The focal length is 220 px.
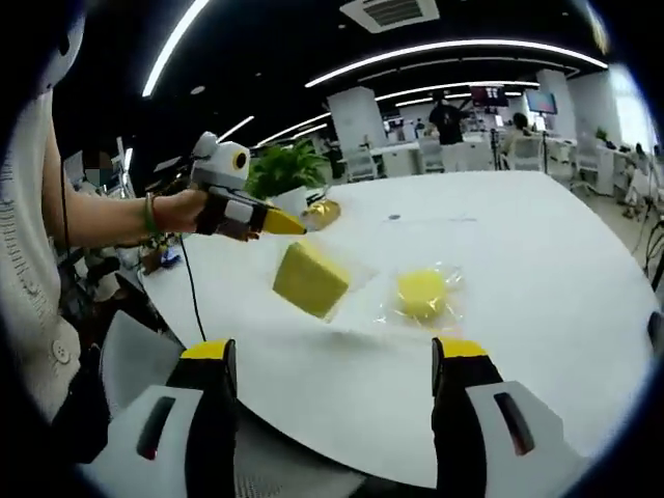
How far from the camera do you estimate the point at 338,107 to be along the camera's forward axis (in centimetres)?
467.6

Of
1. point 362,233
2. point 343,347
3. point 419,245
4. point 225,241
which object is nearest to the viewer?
point 343,347

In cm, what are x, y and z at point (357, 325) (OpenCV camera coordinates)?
(3.6, 12.0, 31.5)

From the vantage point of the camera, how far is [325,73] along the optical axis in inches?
136.16

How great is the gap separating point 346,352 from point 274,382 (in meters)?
0.109

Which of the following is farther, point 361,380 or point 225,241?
point 225,241

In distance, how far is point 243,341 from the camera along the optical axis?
339 millimetres

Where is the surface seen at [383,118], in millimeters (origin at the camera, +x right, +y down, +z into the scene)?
(1277, -3255, 4844)

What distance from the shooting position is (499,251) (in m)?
0.345

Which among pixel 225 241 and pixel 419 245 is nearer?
pixel 419 245

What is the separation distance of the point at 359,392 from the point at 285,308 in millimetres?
229

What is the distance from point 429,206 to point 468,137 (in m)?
2.831

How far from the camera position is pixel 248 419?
200 millimetres

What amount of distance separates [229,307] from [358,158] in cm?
341.1

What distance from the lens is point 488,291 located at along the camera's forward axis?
277 mm

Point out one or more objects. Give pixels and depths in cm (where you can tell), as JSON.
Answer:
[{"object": "counter", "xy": [540, 249]}, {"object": "potted plant", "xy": [289, 174], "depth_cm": 81.3}, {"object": "round yellow sample", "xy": [422, 292], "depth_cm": 28.2}]

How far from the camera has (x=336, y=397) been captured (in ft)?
0.698

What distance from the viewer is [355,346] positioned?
0.916 ft
